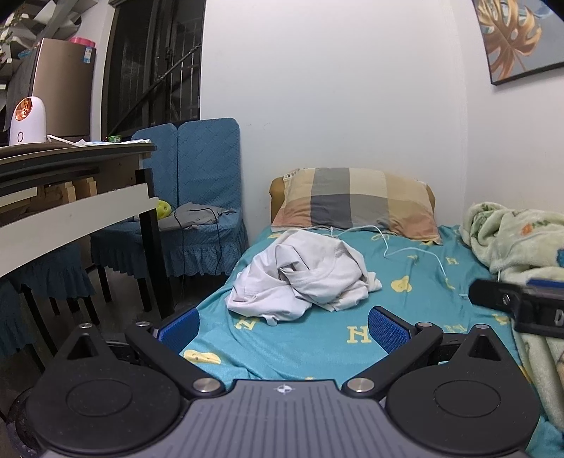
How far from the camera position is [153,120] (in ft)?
4.787

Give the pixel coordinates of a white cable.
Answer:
(424, 251)

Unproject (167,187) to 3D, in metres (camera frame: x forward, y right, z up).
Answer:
(1.336, -0.654, 0.327)

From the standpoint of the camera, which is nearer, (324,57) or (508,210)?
(508,210)

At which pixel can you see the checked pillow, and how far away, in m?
[356,204], 1.084 m

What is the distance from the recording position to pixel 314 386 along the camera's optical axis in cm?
6.1

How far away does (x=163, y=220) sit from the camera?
1.089m

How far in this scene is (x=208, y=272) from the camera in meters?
1.140

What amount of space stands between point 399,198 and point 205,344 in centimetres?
101.1

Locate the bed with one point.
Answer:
[405, 317]

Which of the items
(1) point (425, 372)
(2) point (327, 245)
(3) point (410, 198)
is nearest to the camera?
(1) point (425, 372)

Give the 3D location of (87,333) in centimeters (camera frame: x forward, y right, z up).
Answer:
(7.4, -7.4, -3.3)

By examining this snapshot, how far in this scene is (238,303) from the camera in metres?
0.481

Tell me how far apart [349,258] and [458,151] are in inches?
46.79

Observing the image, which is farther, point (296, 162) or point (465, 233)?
point (296, 162)

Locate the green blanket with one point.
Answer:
(522,240)

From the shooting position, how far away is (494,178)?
3.174ft

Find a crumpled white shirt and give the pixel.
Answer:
(303, 278)

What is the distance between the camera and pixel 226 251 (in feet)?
3.673

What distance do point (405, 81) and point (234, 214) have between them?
1.181 meters

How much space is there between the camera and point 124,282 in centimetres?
140.7

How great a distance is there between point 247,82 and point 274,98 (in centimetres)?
19.0
